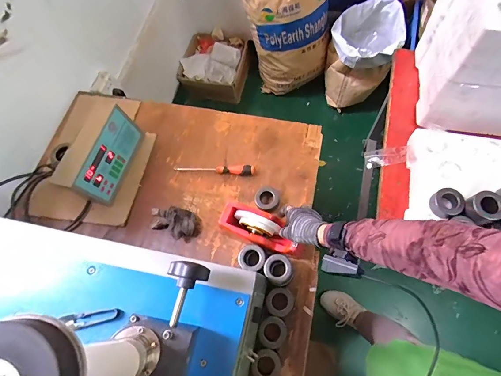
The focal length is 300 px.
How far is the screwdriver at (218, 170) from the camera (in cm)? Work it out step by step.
Edge pixels: (174, 170), (255, 170)
Real span parallel to the image plane ≈ 22.3 cm
Span in the image = 255 − 174 = 81 px
Distance from the camera = focal length × real span ÷ span in the image = 300 × 22.3 ÷ 81 = 82.6 cm
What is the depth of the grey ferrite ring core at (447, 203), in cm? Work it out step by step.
Edge pixels: (428, 203), (465, 203)
Real span parallel to the image plane ≈ 8.0 cm
Span in the image = 465 − 428 = 37 px
Distance from the camera = focal length × real span ÷ span in the image = 300 × 8.0 ÷ 37 = 64.9 cm
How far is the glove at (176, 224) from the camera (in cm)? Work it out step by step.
Edge pixels: (151, 213), (201, 228)
Real span parallel to the image plane ≈ 13.0 cm
Span in the image = √((201 − 151)² + (228 − 213)²) = 52 px
Distance from the camera = focal length × real span ÷ span in the image = 300 × 13.0 ÷ 52 = 75.0 cm
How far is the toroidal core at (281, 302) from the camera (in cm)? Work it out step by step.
Edge pixels: (281, 287), (281, 318)
Real span parallel to the image plane ≈ 7.0 cm
Span in the image = 318 − 287 = 31 px
Distance from the camera = focal length × real span ÷ span in the image = 300 × 7.0 ÷ 31 = 67.7 cm
